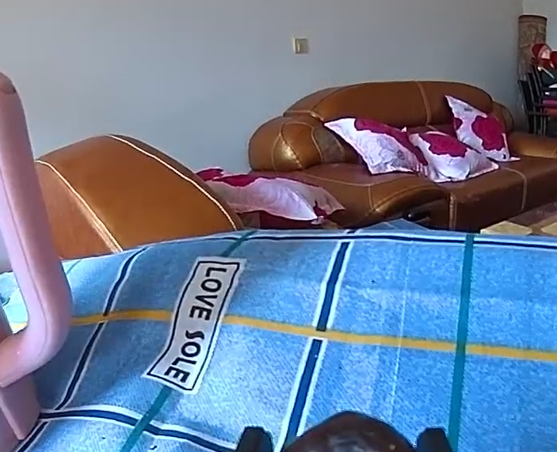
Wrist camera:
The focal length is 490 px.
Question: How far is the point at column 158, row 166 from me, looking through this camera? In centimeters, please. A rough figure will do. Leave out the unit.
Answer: 108

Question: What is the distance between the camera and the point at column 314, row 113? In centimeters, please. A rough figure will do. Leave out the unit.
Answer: 244

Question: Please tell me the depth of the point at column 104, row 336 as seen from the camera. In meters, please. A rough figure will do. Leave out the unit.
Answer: 0.30

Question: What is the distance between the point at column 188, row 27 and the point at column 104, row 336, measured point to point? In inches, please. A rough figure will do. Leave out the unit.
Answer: 86

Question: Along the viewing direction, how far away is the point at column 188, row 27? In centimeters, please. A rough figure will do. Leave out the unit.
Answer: 220

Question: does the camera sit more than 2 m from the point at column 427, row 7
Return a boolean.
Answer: True

